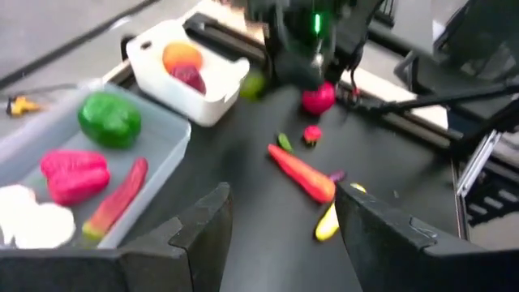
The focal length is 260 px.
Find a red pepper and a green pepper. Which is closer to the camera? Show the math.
Red pepper: at (75, 169), depth ~ 34.1 cm
Green pepper: at (109, 116), depth ~ 38.5 cm
Compare the depths: 34.1 < 38.5
Closer to the camera: red pepper
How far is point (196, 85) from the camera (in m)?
0.464
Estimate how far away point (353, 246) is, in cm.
9.0
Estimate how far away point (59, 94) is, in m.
1.460
